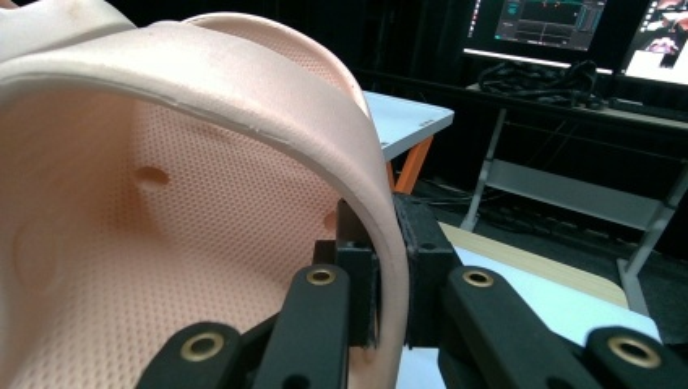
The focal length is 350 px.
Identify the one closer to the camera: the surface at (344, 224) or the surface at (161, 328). The surface at (344, 224).
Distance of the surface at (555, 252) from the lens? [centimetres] 179.0 centimeters.
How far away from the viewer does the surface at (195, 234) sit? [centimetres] 15.3 centimeters.
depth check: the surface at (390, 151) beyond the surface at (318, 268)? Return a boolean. True
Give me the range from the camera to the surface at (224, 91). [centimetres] 6.5 centimeters.
